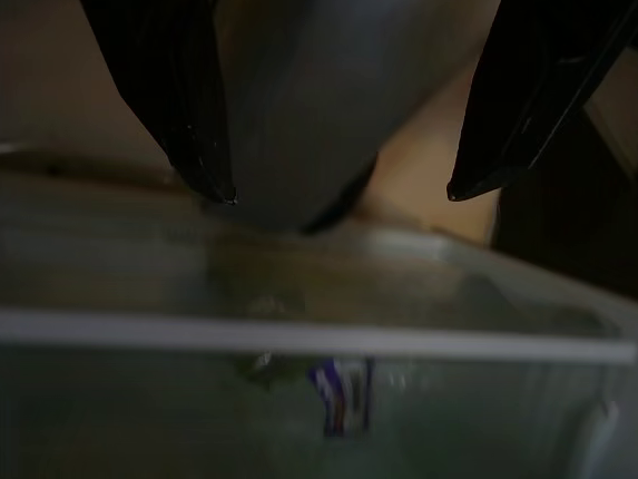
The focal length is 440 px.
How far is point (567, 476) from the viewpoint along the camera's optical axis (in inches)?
9.84

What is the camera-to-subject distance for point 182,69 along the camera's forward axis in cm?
7.2

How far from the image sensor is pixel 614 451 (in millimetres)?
243

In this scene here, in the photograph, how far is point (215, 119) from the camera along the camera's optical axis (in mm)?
93

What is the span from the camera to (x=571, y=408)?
0.820 ft

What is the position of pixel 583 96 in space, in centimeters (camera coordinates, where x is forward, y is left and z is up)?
(7.6, -4.5, 2.4)

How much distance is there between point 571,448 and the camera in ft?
0.82

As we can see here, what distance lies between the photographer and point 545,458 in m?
0.26

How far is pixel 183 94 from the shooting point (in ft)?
0.25

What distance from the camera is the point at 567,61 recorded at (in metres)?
0.07

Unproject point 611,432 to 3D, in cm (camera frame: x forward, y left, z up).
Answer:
(24.2, -16.1, -10.6)
